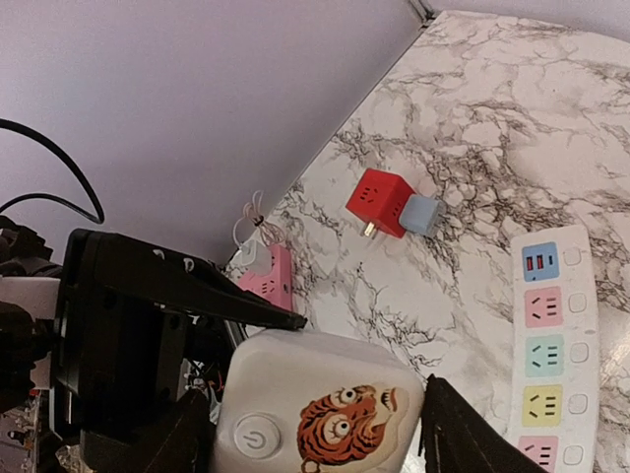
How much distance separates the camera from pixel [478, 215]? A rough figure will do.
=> 350 millimeters
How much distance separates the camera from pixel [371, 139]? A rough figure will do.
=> 530 millimeters
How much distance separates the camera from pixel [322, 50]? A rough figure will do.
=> 594 millimeters
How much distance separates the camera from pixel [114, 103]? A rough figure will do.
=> 494 millimeters
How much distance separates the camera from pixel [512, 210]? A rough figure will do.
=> 322 millimeters
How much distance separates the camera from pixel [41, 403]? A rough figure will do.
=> 2240 millimeters
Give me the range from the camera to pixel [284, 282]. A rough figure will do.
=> 501 millimeters
